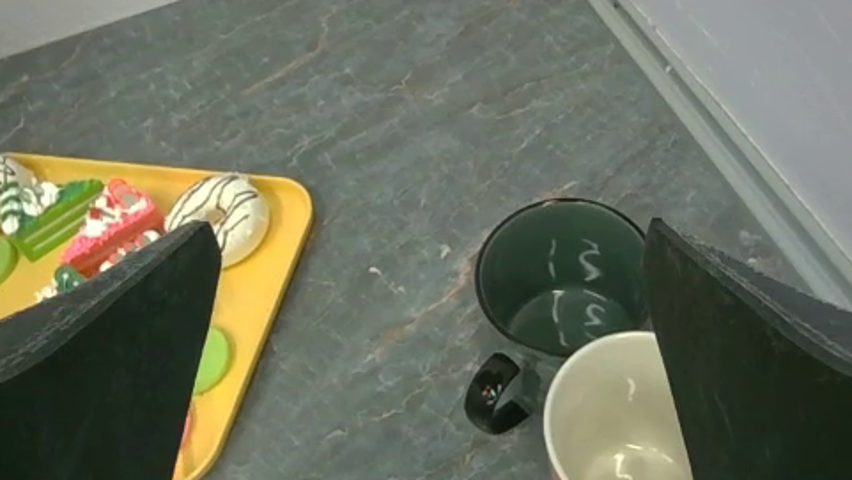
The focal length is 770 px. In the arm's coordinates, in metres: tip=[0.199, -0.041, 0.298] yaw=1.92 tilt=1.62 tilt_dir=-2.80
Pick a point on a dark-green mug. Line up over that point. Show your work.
Dark-green mug: at (558, 273)
Spot straight below the gripper: below the picture
Gap right in the picture ~ 0.030 m
Gap up in the picture ~ 0.155 m
Picture right, in the arm's axes = (cos(yaw), sin(yaw)) = (cos(1.92), sin(1.92)) = (-0.342, 0.940)
Picture up, in the arm's axes = (-sin(yaw), cos(yaw)) = (-0.940, -0.342)
Move = gap right * picture right + gap up * picture up = 0.030 * (-0.342, 0.940) + 0.155 * (-0.940, -0.342) = (-0.156, -0.025) m
Target = tip + move = (0.199, -0.041) + (-0.156, -0.025) = (0.043, -0.066) m
Distance to move = sqrt((-0.156)**2 + (-0.025)**2) = 0.158 m
Already lined up (within 0.02 m)? 0.158 >= 0.02, so no
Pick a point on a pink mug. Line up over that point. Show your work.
Pink mug: at (615, 445)
Spot straight below the gripper: below the picture
Gap right in the picture ~ 0.045 m
Gap up in the picture ~ 0.055 m
Picture right, in the arm's axes = (cos(yaw), sin(yaw)) = (cos(1.92), sin(1.92)) = (-0.342, 0.940)
Picture up, in the arm's axes = (-sin(yaw), cos(yaw)) = (-0.940, -0.342)
Move = gap right * picture right + gap up * picture up = 0.045 * (-0.342, 0.940) + 0.055 * (-0.940, -0.342) = (-0.067, 0.023) m
Target = tip + move = (0.199, -0.041) + (-0.067, 0.023) = (0.132, -0.018) m
Distance to move = sqrt((-0.067)**2 + 0.023**2) = 0.071 m
Already lined up (within 0.02 m)? 0.071 >= 0.02, so no
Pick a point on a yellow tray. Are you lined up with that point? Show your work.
Yellow tray: at (255, 280)
Spot straight below the gripper: below the picture
Gap right in the picture ~ -0.166 m
Gap up in the picture ~ 0.187 m
Picture right, in the arm's axes = (cos(yaw), sin(yaw)) = (cos(1.92), sin(1.92)) = (-0.342, 0.940)
Picture up, in the arm's axes = (-sin(yaw), cos(yaw)) = (-0.940, -0.342)
Move = gap right * picture right + gap up * picture up = -0.166 * (-0.342, 0.940) + 0.187 * (-0.940, -0.342) = (-0.119, -0.220) m
Target = tip + move = (0.199, -0.041) + (-0.119, -0.220) = (0.080, -0.261) m
Distance to move = sqrt((-0.119)**2 + (-0.220)**2) = 0.250 m
Lined up (within 0.02 m)? 0.250 >= 0.02, so no
